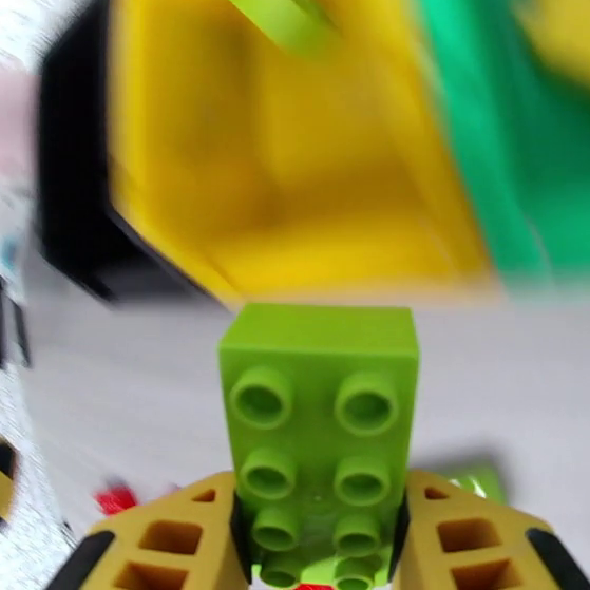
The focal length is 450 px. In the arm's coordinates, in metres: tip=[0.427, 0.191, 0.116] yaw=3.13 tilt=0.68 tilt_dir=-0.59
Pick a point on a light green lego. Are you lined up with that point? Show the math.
Light green lego: pixel (319, 403)
Going straight down, the gripper lands at: (336, 494)
Gap right in the image ≈ 0.011 m (measured in the arm's xy plane; from this camera angle, the point appears left of the landing spot)
Gap up in the image ≈ 0.033 m
Image right, in the arm's axes = (cos(yaw), sin(yaw)) = (cos(3.13), sin(3.13)) = (-1.000, 0.012)
Image up, in the arm's axes = (-sin(yaw), cos(yaw)) = (-0.012, -1.000)
Move = gap right · image right + gap up · image up = 0.011 · (-1.000, 0.012) + 0.033 · (-0.012, -1.000) = (-0.011, -0.033) m
New position = tip + move = (0.427, 0.191) + (-0.011, -0.033) = (0.416, 0.158) m
Distance to move = √((-0.011)² + (-0.033)²) = 0.035 m
Lined up (within 0.02 m)? 0.035 ≥ 0.02, so no
